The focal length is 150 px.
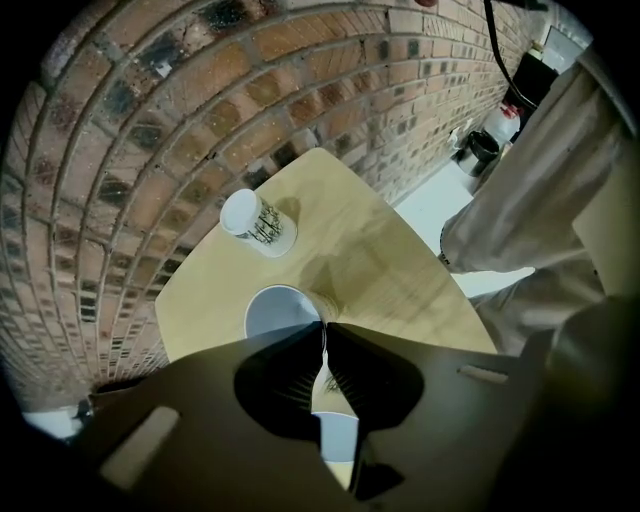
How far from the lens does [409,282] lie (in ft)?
0.576

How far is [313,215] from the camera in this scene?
0.228 m

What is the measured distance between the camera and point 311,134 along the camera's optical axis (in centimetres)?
25.0

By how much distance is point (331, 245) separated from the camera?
0.210 m

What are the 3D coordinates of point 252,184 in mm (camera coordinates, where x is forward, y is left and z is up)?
(267, 137, 131)

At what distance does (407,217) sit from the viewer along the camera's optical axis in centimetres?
92.9

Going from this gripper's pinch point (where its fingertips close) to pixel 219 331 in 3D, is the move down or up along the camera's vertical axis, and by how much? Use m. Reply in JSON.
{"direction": "down", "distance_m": 0.090}

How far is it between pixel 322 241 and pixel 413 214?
3.168 ft

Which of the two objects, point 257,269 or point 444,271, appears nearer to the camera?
point 444,271

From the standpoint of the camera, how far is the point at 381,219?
20.3 cm

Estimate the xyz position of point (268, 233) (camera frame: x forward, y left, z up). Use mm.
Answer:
(174, 64, 21)

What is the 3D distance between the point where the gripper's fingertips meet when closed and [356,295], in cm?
8.5

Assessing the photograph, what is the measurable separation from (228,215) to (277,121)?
177mm

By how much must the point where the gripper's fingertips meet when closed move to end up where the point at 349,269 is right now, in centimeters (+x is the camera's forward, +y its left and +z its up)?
(8.7, -2.8, 2.9)

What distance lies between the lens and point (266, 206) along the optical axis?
16.5cm

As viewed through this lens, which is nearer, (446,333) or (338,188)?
(446,333)

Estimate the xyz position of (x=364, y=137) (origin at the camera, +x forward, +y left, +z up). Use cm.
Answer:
(32.7, -10.7, 29.1)

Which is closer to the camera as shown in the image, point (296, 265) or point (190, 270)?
point (296, 265)

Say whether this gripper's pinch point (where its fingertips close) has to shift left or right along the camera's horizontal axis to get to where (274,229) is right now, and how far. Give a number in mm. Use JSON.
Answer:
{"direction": "left", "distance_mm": 67}

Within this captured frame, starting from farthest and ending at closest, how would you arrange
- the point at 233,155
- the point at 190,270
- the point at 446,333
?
1. the point at 190,270
2. the point at 233,155
3. the point at 446,333

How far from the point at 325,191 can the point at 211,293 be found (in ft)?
0.905

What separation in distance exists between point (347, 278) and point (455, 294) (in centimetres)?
14.8

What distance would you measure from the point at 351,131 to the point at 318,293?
0.353 meters

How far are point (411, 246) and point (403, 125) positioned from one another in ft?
1.441

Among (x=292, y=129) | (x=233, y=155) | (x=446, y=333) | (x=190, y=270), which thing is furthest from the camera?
(x=190, y=270)

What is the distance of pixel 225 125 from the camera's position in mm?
155

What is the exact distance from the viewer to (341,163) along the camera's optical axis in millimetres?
241
